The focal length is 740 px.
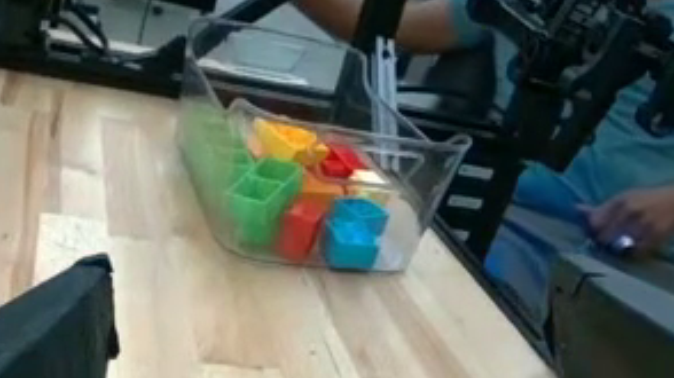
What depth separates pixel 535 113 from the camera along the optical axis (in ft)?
2.978

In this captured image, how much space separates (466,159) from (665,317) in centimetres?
82.1

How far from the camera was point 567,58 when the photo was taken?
841mm

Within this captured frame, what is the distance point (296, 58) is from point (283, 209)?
0.296 m

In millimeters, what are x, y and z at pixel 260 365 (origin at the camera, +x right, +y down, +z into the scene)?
(-42, 94, 399)

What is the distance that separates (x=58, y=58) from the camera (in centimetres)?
70.9

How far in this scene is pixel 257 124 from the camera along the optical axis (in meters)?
0.500

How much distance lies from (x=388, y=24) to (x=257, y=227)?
0.370 m

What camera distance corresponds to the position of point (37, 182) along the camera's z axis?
511 millimetres

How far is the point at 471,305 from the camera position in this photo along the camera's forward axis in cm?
54.0

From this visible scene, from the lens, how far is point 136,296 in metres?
0.422

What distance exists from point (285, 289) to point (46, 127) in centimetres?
26.5

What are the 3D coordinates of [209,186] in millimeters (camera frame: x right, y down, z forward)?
(-94, -2, 536)

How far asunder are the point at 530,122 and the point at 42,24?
1.862 feet

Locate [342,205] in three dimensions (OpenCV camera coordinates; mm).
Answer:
(3, 11, 516)

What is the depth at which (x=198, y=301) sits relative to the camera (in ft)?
1.432

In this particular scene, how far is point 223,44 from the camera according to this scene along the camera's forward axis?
2.354 ft

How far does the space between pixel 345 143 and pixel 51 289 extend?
16.49 inches
